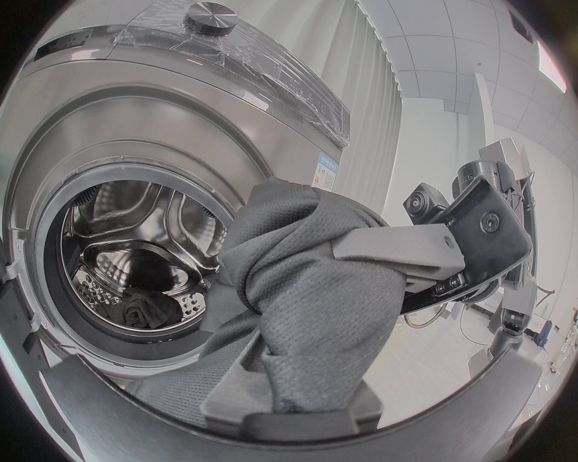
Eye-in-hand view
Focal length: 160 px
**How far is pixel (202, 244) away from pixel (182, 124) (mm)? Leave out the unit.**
410

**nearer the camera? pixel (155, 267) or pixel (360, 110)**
pixel (155, 267)

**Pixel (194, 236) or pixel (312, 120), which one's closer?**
pixel (312, 120)

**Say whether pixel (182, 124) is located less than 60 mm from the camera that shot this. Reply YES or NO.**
NO

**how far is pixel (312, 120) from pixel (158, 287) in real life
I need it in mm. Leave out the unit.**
608

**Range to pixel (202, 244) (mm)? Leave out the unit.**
459

